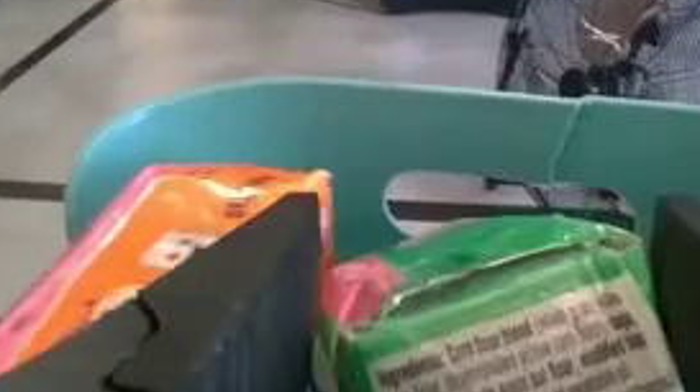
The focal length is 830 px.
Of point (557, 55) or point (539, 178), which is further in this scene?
point (557, 55)

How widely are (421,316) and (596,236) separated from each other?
0.025 meters

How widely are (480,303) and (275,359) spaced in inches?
1.07

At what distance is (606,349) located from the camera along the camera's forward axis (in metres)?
0.099

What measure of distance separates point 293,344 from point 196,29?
2.725m

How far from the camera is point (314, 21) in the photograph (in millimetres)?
2703

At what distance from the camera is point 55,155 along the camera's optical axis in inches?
83.64

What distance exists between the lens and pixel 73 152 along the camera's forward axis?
212.9 centimetres

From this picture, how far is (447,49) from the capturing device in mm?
2453

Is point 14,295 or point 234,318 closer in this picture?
point 234,318

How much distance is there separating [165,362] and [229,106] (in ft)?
0.466

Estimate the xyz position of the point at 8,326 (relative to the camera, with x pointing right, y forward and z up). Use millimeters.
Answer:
(-50, 129, -19)

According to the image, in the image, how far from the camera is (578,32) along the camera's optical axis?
1.481 metres

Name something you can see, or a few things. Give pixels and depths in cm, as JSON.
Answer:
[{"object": "green packet", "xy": [537, 377], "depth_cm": 9.9}]

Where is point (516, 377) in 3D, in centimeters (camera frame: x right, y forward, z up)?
(2.0, 9.9, -2.1)

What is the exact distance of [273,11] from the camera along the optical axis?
2792 millimetres

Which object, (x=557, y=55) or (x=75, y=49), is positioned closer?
(x=557, y=55)

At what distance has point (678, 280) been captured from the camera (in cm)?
9.6
